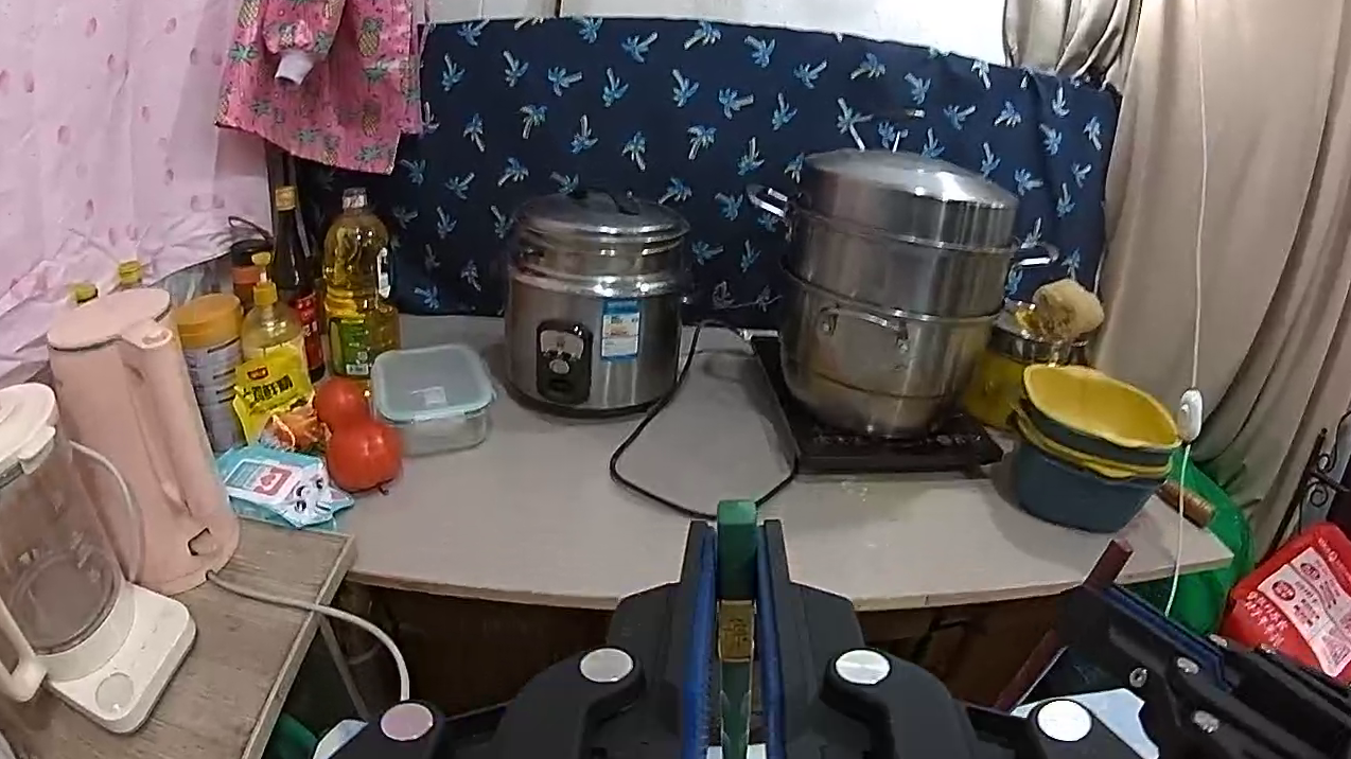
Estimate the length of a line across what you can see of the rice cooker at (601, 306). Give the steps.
True size: about 22.1 cm
Opposite edges: (506, 301), (679, 311)
Size in pixels = sqrt((679 - 506)^2 + (311 - 301)^2) = 173 px
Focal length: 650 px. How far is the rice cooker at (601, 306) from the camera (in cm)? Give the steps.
Depth = focal length * true size / size in pixels = 650 * 22.1 / 173 = 83.0 cm
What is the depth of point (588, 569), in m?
0.59
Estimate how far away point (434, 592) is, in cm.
53.9
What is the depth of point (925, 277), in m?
0.69
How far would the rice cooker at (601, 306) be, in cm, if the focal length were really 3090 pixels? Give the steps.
Depth = focal length * true size / size in pixels = 3090 * 22.1 / 173 = 394.7 cm
